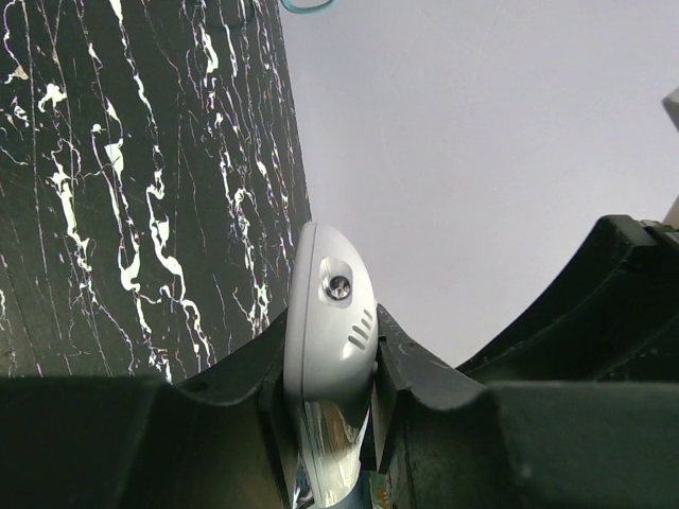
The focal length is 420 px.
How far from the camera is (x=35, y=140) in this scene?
0.207 meters

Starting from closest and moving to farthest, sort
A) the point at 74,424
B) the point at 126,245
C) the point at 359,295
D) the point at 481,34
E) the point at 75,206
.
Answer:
the point at 74,424 → the point at 359,295 → the point at 75,206 → the point at 126,245 → the point at 481,34

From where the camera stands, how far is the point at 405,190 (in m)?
0.709

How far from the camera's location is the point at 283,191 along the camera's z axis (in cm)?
56.6

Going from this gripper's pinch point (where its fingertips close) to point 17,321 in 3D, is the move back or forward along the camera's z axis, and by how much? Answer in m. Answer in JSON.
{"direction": "forward", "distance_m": 0.041}

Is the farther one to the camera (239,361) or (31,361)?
(31,361)

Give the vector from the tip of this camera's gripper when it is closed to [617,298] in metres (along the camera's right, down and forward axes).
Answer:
(0.105, -0.004, 0.003)

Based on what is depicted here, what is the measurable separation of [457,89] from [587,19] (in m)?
0.201

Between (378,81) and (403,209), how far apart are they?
215mm

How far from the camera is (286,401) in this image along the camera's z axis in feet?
0.296

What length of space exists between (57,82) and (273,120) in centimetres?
34.2

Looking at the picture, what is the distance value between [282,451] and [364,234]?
2.168 ft

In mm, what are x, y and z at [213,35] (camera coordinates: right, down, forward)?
(-125, -220, 404)

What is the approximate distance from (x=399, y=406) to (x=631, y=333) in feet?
0.420

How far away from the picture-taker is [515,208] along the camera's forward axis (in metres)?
0.686

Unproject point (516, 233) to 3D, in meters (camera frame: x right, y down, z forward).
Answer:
(0.295, -0.042, 0.696)

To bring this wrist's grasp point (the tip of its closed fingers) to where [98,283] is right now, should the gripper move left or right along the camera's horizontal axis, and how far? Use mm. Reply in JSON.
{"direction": "left", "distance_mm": 139}

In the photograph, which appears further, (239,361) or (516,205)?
(516,205)

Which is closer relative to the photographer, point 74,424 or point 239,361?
point 74,424

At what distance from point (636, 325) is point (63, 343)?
26.1cm

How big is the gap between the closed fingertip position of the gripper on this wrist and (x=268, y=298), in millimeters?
348

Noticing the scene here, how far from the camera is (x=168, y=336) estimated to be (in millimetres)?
297

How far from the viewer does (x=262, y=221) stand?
487 mm

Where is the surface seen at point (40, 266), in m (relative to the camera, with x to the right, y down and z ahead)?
(-0.150, 0.004, 0.204)

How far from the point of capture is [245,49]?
0.477m

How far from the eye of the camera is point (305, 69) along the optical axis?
0.683 meters

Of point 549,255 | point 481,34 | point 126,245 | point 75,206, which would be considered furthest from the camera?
point 549,255
